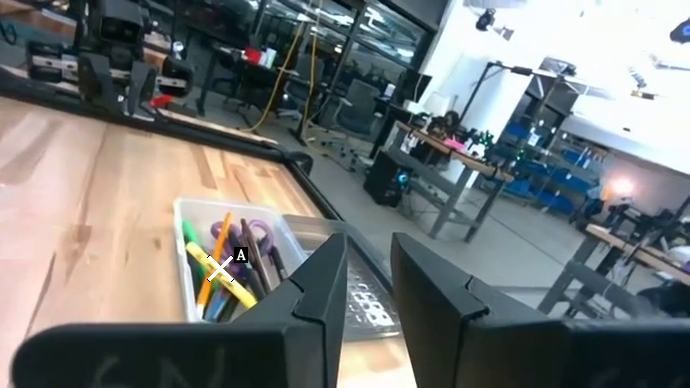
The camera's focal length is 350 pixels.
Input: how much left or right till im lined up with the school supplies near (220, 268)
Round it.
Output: About 13 cm left.
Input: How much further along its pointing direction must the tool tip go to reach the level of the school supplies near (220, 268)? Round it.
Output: Around 19 cm forward.
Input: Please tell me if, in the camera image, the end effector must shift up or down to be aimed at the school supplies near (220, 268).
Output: The gripper should go down.
